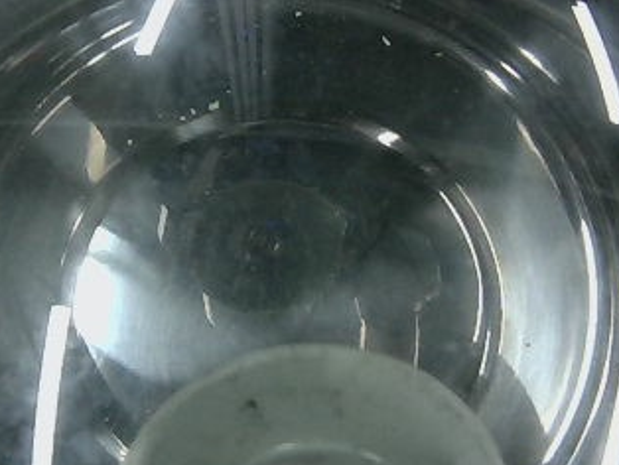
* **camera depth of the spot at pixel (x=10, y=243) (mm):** 205
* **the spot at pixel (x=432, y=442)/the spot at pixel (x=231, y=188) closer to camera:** spot at pixel (x=432, y=442)
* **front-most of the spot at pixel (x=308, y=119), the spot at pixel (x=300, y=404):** spot at pixel (x=300, y=404)
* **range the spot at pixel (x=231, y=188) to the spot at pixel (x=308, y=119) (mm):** 24
